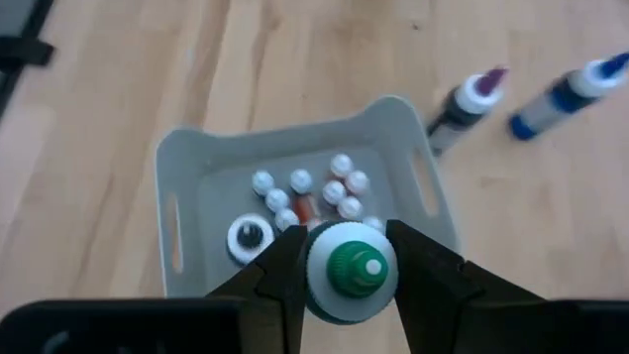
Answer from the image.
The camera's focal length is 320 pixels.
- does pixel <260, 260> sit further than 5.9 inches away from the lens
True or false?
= False
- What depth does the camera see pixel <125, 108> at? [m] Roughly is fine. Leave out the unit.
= 0.31
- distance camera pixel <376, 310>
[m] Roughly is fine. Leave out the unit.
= 0.08
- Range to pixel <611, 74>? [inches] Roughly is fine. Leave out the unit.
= 10
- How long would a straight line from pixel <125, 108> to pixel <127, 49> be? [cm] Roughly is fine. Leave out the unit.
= 7
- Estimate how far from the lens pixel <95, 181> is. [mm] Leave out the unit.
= 283
